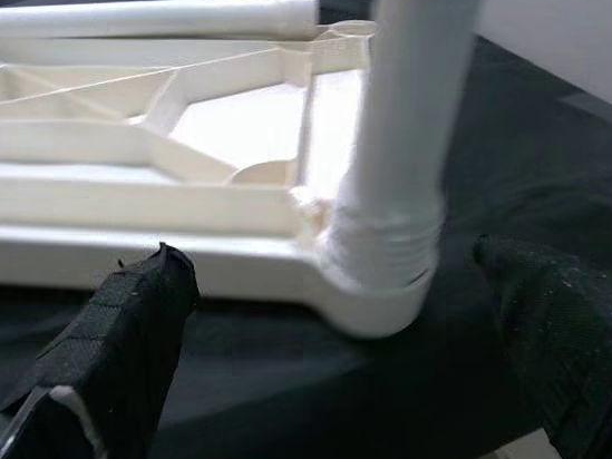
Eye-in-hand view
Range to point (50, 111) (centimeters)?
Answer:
33.7 cm
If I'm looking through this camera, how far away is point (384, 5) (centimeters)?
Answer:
14.9 cm
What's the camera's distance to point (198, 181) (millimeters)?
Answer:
292 mm
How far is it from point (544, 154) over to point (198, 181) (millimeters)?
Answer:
251 mm
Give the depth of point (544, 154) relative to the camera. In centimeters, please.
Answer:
33.6 cm
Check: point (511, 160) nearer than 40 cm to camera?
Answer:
yes
